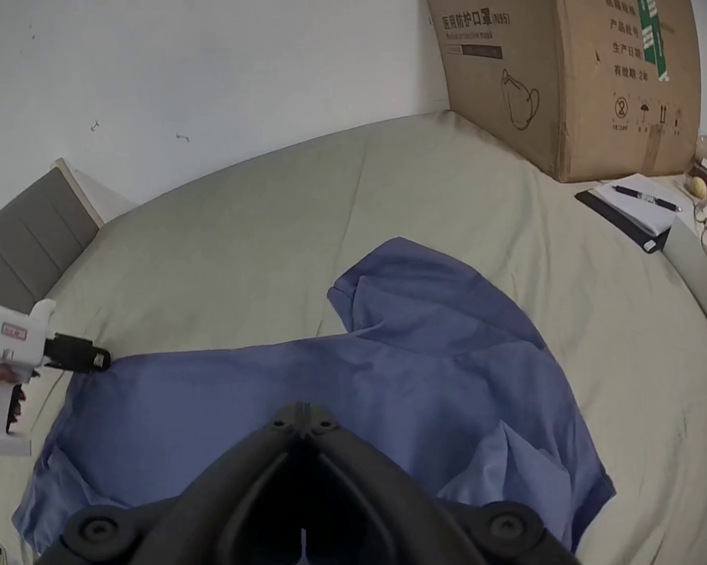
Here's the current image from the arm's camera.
does the camera sit more than 1000 millimeters from the spot at (142,270)
Reply YES or NO.
NO
Guess how far the spot at (453,379) is from the lens.
I'd say 243 millimeters.
Which is nearer in depth, the spot at (233,39) or the spot at (463,401)?
Going with the spot at (463,401).
Which of the spot at (315,162) and the spot at (340,378) is at the greater distance from the camera?
The spot at (315,162) is farther.
What's the distance between the spot at (463,401) and the spot at (315,162)?
It's about 655 millimeters.
I'd like the distance from the camera to the spot at (430,81).
It's 825 millimeters away.
what is distance between the spot at (340,378) and the spot at (430,81)
Estimated: 973 millimeters.
Tell me how far it is between the spot at (233,39) and the spot at (453,379).
About 1034 millimeters apart.
